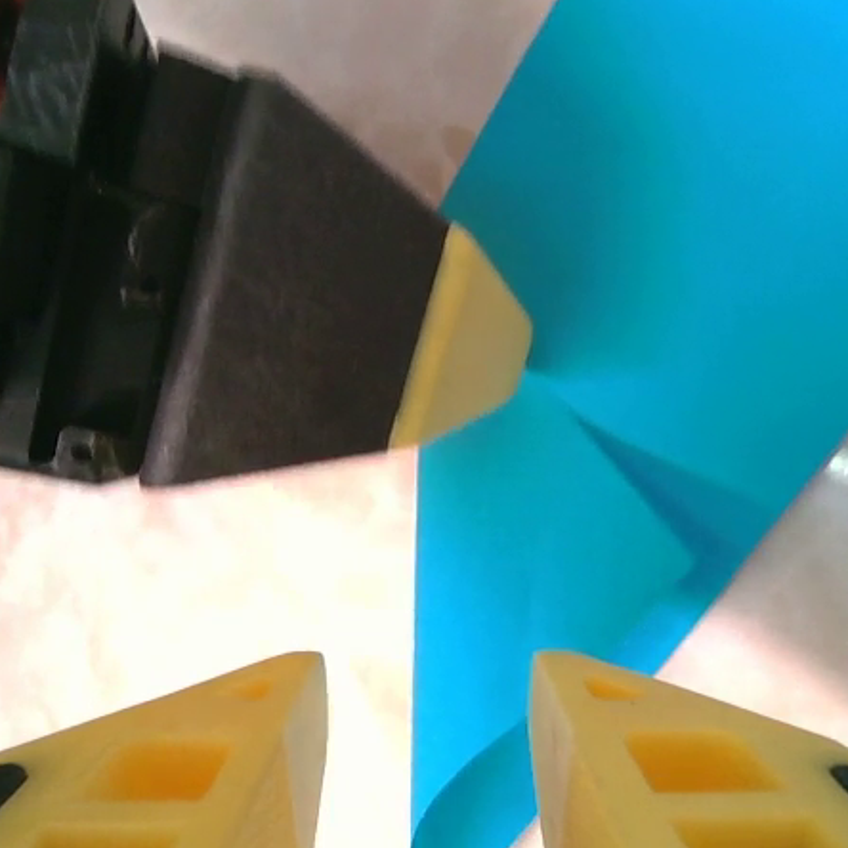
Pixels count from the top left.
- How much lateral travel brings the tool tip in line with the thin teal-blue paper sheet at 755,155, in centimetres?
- right by 5.7 cm
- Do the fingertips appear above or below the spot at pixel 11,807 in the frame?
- above
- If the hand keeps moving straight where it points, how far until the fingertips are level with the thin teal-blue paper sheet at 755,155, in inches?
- 2.6 in
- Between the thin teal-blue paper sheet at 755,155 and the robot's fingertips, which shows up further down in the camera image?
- the robot's fingertips
